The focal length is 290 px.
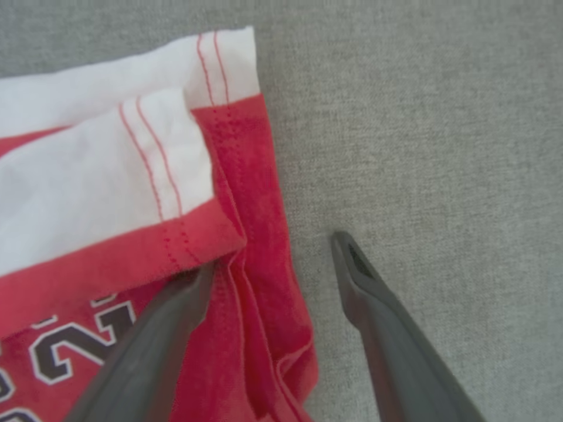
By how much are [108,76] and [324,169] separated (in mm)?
75

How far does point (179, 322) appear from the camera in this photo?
0.072 metres

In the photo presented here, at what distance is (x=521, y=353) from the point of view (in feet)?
0.355

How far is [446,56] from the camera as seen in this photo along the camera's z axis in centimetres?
10.3

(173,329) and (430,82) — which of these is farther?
(430,82)

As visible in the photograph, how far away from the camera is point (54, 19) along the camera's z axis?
96 millimetres

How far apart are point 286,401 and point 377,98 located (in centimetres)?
11.1

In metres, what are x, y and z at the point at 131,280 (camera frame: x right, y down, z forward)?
(-0.041, 0.019, 0.078)

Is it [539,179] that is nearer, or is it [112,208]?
[112,208]

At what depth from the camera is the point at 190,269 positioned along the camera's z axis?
0.284 ft

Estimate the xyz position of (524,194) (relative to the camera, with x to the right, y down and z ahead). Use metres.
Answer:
(0.091, -0.006, 0.105)

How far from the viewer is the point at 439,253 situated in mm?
104

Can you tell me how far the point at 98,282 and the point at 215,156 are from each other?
0.049 meters

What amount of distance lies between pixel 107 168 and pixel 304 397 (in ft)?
0.335

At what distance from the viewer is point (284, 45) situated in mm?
100

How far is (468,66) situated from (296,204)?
0.257 ft

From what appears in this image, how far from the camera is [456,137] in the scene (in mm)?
103

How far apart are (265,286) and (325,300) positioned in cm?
2.3

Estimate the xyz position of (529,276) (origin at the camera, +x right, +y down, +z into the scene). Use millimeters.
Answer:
(97, 25, 107)

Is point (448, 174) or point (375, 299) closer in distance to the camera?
point (375, 299)

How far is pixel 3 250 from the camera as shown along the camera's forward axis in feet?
0.251
